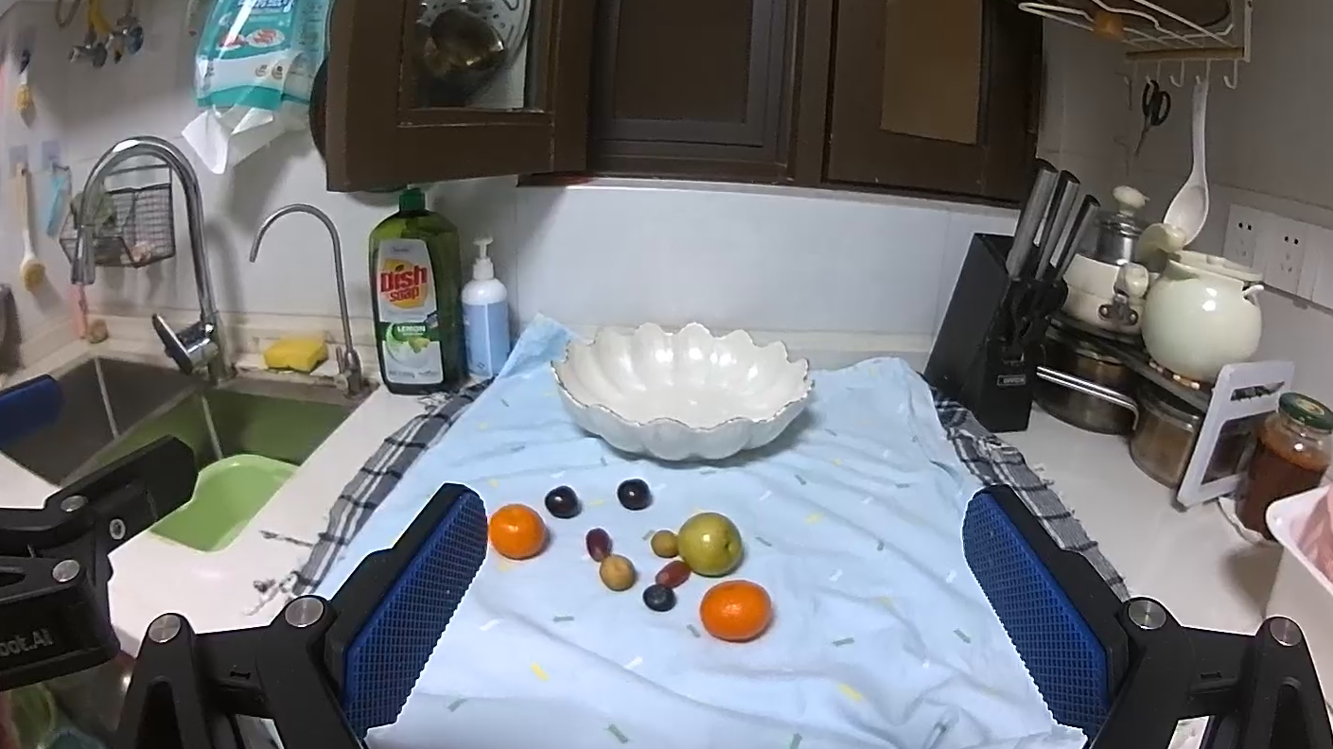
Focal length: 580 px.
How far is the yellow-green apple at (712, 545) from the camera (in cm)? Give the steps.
Real size ≈ 4.8 cm
Endpoints: (677, 545), (743, 545)
Apparent size = 743 - 677 = 66 px
Depth = focal length * real size / apparent size = 580 * 4.8 / 66 = 42.2 cm
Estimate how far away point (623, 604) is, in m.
0.373
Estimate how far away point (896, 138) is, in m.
0.809
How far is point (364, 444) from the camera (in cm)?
52.9
